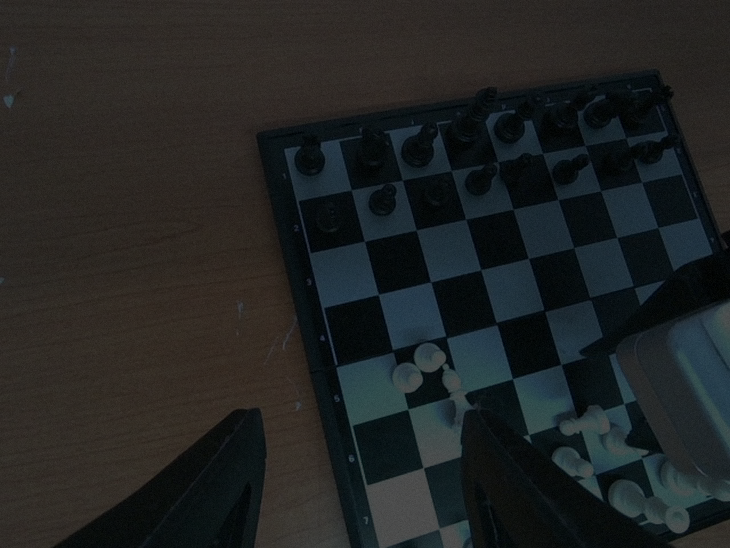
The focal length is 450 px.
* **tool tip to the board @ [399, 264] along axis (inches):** 6.5
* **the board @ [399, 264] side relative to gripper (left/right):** right
